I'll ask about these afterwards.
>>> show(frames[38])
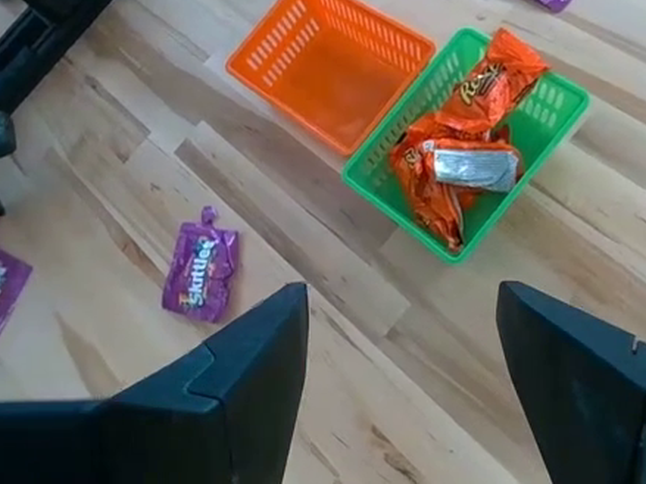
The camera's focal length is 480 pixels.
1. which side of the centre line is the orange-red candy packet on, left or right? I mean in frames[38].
right
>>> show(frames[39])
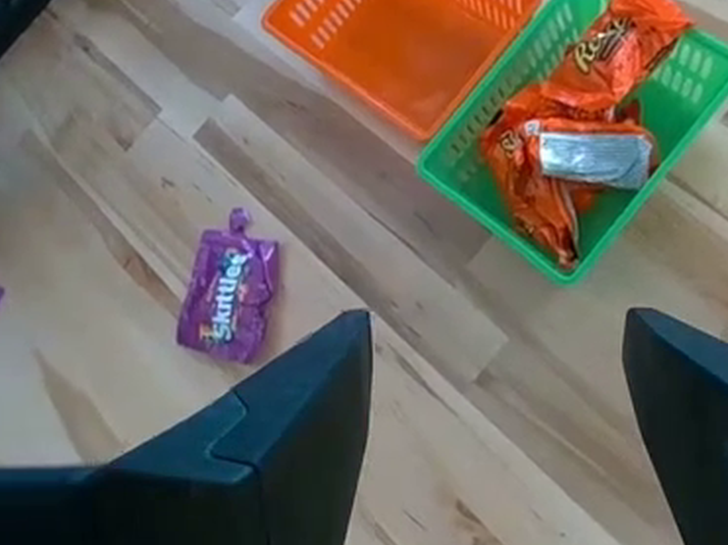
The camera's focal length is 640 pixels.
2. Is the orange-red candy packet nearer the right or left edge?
right
